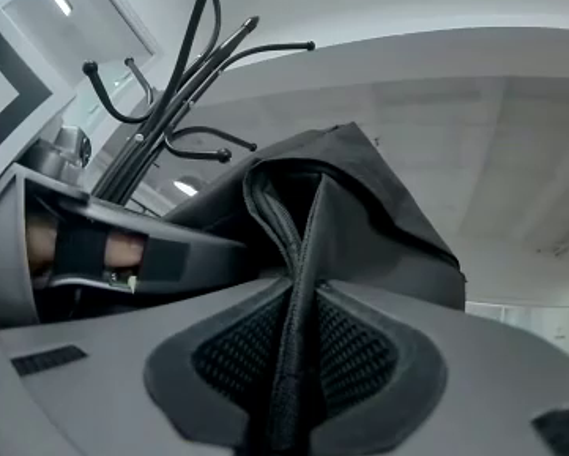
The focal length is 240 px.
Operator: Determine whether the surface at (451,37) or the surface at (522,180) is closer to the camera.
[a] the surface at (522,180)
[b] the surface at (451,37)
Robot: [b]
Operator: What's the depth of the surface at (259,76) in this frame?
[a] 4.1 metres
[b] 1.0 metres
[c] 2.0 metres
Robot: [b]
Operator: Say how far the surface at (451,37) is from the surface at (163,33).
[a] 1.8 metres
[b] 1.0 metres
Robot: [a]
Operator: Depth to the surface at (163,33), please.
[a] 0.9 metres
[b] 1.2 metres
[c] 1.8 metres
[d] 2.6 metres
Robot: [b]
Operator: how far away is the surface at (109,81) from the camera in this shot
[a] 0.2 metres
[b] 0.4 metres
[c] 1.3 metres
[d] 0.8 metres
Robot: [c]
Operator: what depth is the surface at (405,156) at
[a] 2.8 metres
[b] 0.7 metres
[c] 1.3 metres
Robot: [a]
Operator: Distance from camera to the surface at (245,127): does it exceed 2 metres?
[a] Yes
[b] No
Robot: [a]
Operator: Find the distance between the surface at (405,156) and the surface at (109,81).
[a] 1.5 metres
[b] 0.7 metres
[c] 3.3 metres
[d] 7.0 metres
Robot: [c]
